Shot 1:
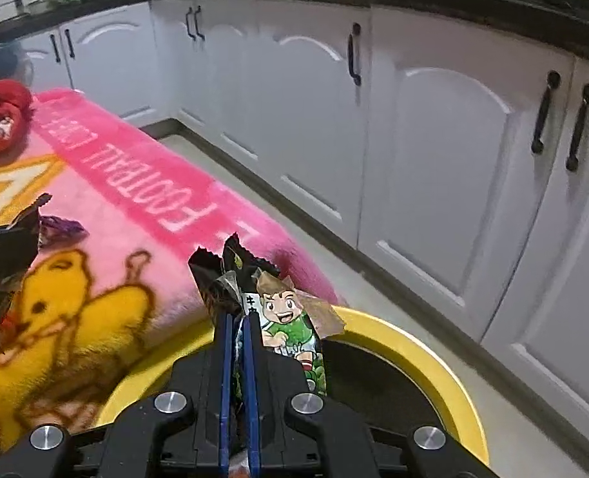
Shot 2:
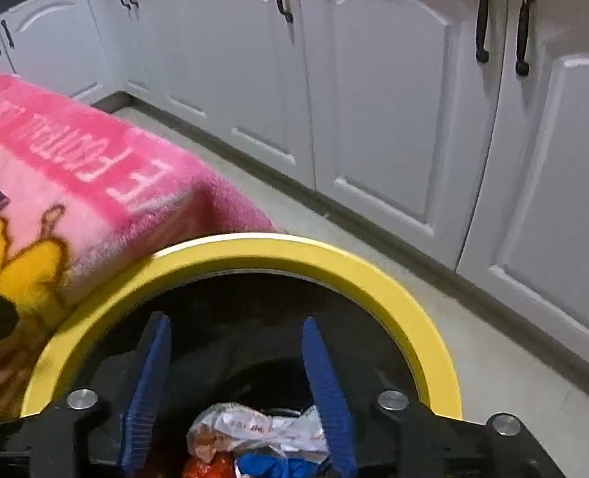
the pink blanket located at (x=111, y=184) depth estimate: 285 mm
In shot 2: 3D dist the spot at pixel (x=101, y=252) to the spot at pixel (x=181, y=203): 73 mm
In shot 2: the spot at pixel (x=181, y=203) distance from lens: 294 mm
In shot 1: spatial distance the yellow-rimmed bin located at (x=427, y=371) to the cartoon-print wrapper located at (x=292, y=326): 192 mm
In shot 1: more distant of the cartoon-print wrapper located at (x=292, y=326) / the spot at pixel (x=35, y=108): the spot at pixel (x=35, y=108)
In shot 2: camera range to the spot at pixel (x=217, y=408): 376 mm
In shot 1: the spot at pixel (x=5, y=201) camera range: 379 mm
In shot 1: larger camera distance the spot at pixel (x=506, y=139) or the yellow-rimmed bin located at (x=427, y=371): the spot at pixel (x=506, y=139)
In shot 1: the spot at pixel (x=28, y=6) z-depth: 1401 mm
